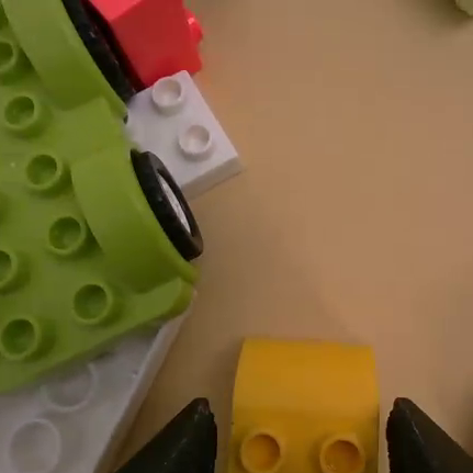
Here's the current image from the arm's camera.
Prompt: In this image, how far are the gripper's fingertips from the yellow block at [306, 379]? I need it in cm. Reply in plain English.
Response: The fingertips are 1.4 centimetres from the yellow block at [306, 379].

